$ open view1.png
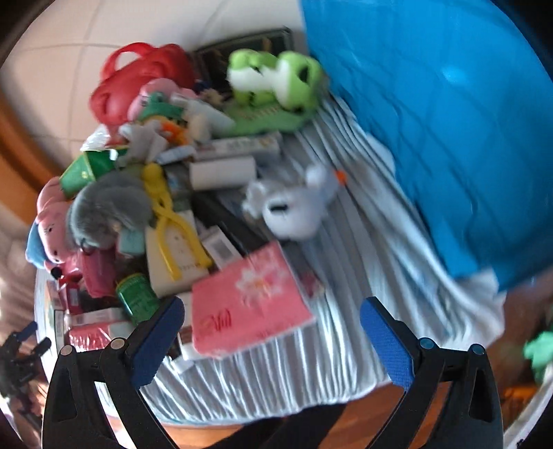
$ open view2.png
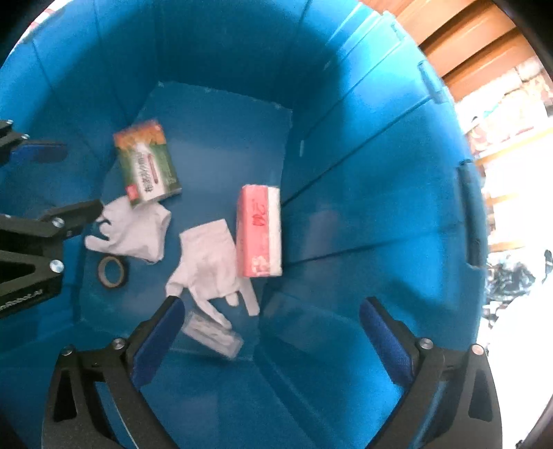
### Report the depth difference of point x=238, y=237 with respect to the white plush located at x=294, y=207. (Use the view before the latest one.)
The gap is 38 millimetres.

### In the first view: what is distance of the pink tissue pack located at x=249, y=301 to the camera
Approximately 186 millimetres.

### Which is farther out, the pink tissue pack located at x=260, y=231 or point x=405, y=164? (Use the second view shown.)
The pink tissue pack located at x=260, y=231 lies farther out.

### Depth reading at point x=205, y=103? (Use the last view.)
Looks like 337 millimetres.

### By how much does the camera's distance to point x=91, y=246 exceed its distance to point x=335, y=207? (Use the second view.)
Point x=91, y=246 is 34 millimetres farther back.

